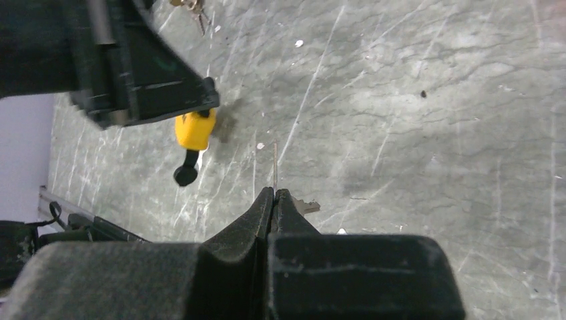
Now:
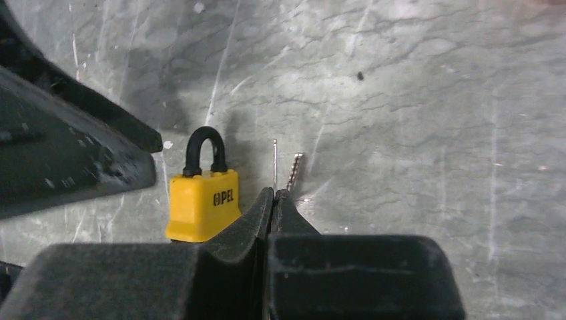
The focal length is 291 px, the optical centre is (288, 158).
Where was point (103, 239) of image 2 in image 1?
[198, 220]
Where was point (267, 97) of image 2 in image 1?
[343, 110]
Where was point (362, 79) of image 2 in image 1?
[424, 96]
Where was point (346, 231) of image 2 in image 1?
[399, 230]
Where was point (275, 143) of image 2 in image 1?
[345, 148]
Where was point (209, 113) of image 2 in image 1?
[296, 122]
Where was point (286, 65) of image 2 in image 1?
[361, 85]
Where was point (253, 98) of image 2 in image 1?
[332, 111]
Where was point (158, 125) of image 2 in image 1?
[256, 130]
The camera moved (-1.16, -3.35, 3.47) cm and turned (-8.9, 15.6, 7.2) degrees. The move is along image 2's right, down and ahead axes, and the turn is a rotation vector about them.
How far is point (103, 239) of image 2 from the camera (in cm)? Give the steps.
Same point in image 1: (198, 220)
Lens distortion: small
Corrected for the turn = (198, 220) rotated by (8.9, -15.6, -7.2) degrees = (112, 196)
Parallax in y = 196 - 239 = -43 px
Pixels from centre = 196 - 158 = 38 px
Depth = (focal length * move down - pixels from centre * move ahead) / parallax = (291 * (-3.35) - 38 * 3.47) / (-43) = (-974.85 - 131.86) / (-43) = -1106.71 / (-43) = 25.7 cm
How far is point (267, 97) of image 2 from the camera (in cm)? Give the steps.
Same point in image 1: (343, 110)
Lens distortion: small
Corrected for the turn = (343, 110) rotated by (8.9, -15.6, -7.2) degrees = (254, 61)
Parallax in y = 61 - 97 = -36 px
Pixels from centre = 61 - 158 = -97 px
Depth = (focal length * move down - pixels from centre * move ahead) / parallax = (291 * (-3.35) - (-97) * 3.47) / (-36) = (-974.85 - (-336.59)) / (-36) = -638.26 / (-36) = 17.7 cm
